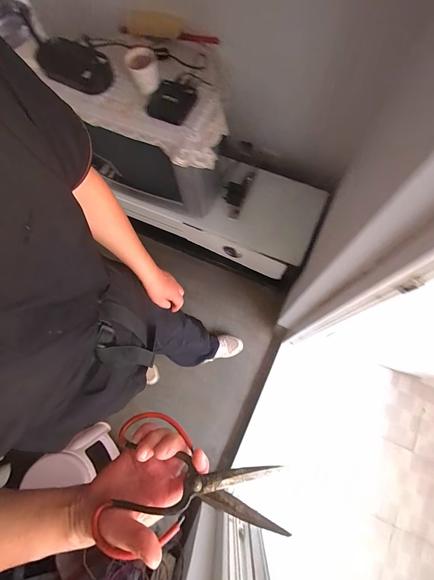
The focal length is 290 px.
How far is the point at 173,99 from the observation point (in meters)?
0.745

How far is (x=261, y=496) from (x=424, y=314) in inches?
37.88

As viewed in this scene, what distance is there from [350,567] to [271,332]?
3.264ft

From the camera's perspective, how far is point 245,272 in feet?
4.632

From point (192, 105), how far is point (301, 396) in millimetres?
1217

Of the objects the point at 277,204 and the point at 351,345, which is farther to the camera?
the point at 351,345

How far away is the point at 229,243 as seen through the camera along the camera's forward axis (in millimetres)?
1175

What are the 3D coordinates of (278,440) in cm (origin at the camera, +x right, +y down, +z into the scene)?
(27.4, 66.4, 129.4)

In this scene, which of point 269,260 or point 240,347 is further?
point 240,347

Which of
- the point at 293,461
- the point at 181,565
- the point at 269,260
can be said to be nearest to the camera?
the point at 181,565

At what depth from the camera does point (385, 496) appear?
122.8 cm

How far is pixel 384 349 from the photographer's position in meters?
1.272

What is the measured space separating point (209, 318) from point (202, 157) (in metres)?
0.819

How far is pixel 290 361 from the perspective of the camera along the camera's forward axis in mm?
1351

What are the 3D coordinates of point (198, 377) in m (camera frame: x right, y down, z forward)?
(-0.086, 0.415, 1.387)

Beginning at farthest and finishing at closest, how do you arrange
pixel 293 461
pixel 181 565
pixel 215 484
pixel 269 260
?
1. pixel 293 461
2. pixel 269 260
3. pixel 181 565
4. pixel 215 484

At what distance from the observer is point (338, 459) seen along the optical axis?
1.295 metres

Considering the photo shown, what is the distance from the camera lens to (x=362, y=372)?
135.3 cm

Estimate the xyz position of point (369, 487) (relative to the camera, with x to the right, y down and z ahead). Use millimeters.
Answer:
(651, 844, 1248)

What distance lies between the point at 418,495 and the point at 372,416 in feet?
1.098

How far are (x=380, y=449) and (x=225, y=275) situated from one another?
1041 mm

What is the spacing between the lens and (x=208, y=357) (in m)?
1.255

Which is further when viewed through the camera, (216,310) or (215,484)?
(216,310)
